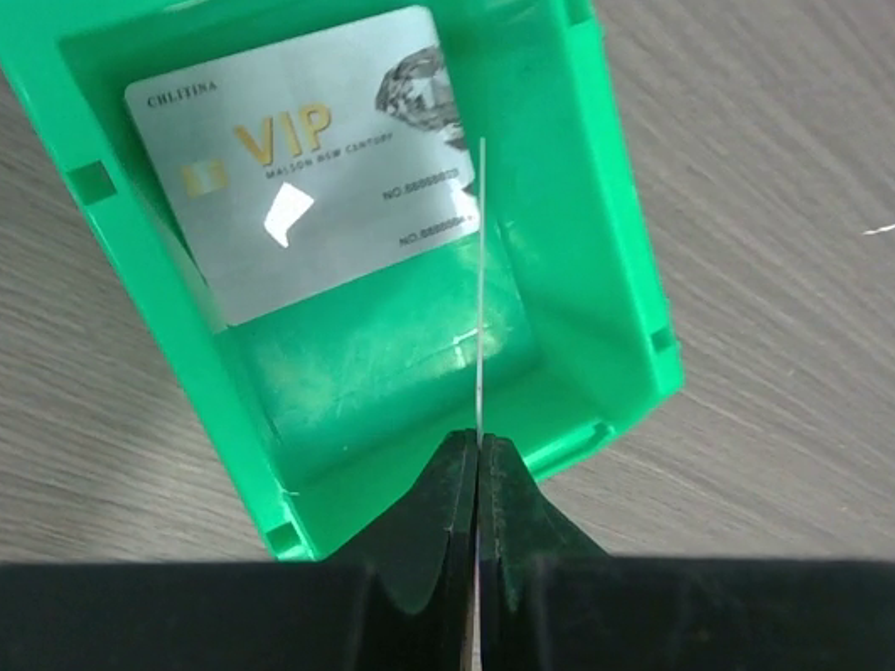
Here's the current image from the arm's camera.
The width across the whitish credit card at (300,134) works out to 3.4 inches.
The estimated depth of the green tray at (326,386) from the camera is 9.8 inches.
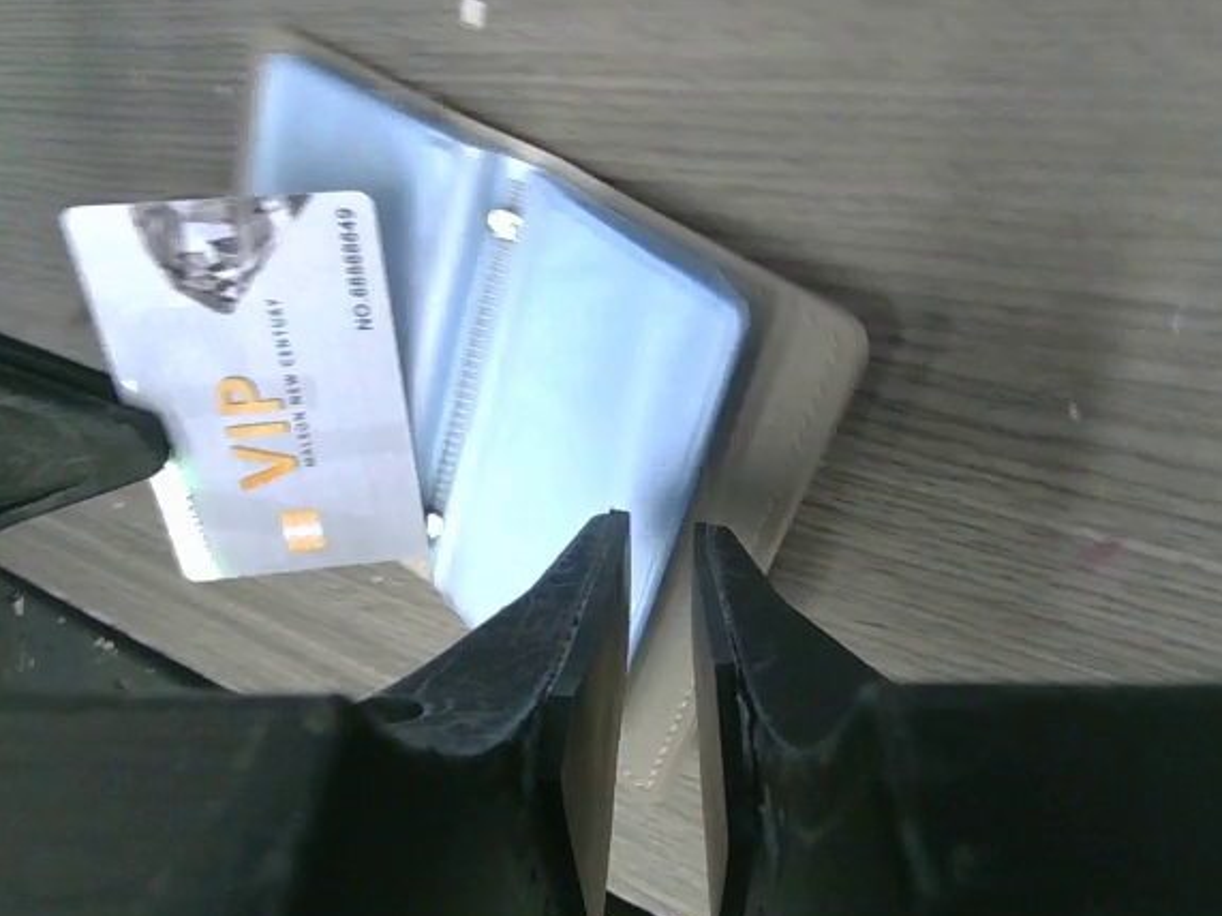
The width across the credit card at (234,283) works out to 2.1 inches.
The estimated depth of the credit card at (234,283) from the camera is 7.1 inches.
